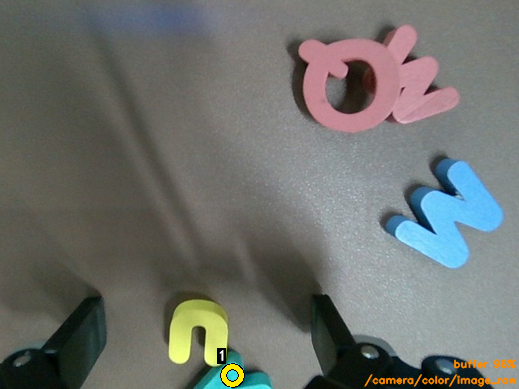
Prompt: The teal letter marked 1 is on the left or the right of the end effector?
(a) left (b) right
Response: b

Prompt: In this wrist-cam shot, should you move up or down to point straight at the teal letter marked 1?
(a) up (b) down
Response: b

